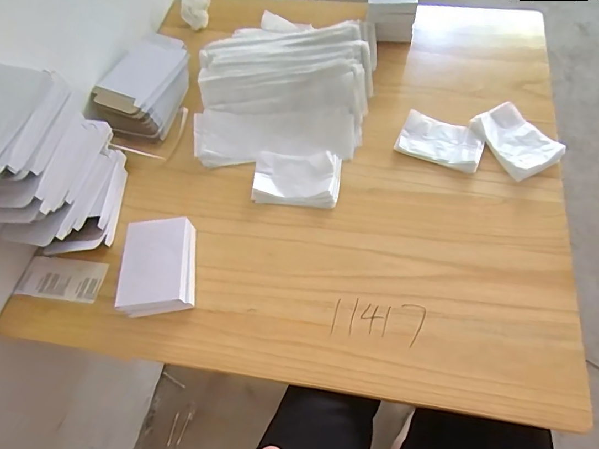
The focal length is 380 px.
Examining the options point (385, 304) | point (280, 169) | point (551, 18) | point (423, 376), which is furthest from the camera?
point (551, 18)

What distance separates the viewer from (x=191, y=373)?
0.934m

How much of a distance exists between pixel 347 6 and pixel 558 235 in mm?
578

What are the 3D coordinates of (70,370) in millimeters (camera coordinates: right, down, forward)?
(-380, 245, 659)

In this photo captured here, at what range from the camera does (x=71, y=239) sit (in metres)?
0.543

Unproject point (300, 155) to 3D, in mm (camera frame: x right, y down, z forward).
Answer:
(3, -110, 617)

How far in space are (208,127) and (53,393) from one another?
495 millimetres

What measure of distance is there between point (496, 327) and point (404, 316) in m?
0.116

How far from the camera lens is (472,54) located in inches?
26.79

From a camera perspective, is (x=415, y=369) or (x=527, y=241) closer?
(x=415, y=369)

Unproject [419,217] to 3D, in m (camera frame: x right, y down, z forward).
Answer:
(0.174, -0.009, 0.540)

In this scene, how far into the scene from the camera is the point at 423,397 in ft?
1.422

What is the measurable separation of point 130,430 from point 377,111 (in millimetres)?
827

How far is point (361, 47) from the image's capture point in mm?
621

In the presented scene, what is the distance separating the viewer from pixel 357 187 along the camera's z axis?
1.911ft

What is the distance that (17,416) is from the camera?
58.1 centimetres

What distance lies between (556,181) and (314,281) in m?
0.387

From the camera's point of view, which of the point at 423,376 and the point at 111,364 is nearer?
the point at 423,376

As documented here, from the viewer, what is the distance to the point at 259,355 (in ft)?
1.581

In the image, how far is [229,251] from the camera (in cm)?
56.1

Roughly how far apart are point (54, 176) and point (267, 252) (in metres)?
0.280

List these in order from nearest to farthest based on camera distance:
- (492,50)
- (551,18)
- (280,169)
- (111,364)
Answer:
(280,169), (492,50), (111,364), (551,18)

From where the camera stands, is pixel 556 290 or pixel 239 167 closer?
pixel 556 290
